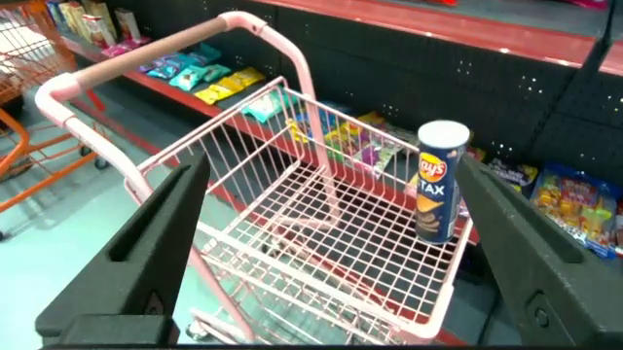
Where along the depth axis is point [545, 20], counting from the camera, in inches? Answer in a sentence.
In this image, the depth of point [545, 20] is roughly 18.4 in.

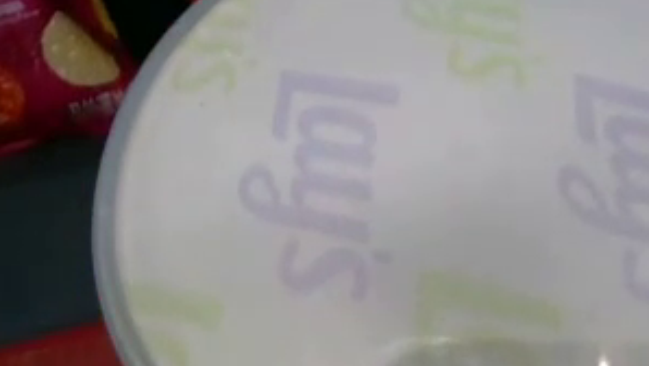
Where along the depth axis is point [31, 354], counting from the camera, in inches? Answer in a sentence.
In this image, the depth of point [31, 354] is roughly 13.3 in.

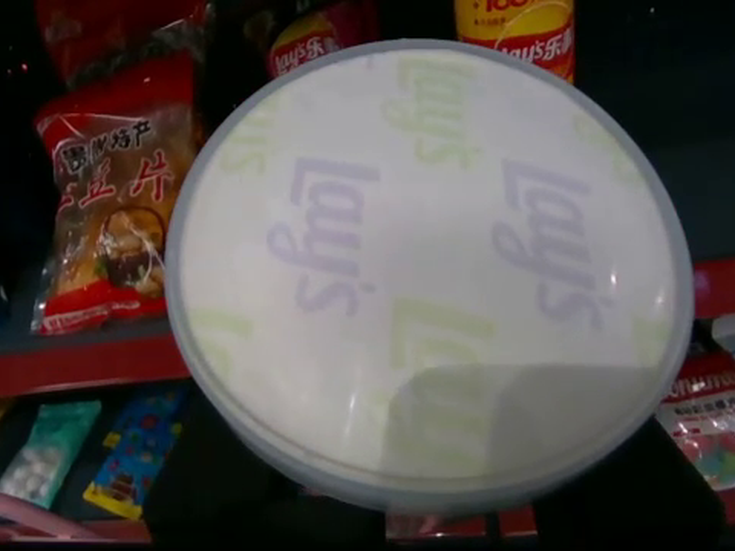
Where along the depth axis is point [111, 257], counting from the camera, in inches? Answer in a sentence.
In this image, the depth of point [111, 257] is roughly 16.9 in.

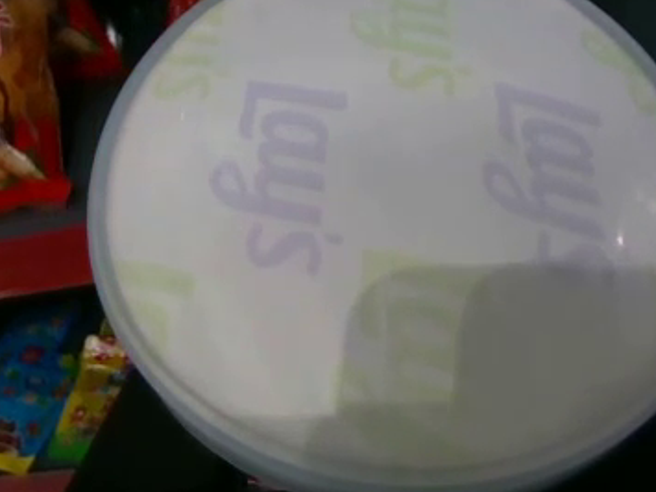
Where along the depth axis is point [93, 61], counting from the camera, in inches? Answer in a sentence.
In this image, the depth of point [93, 61] is roughly 18.9 in.

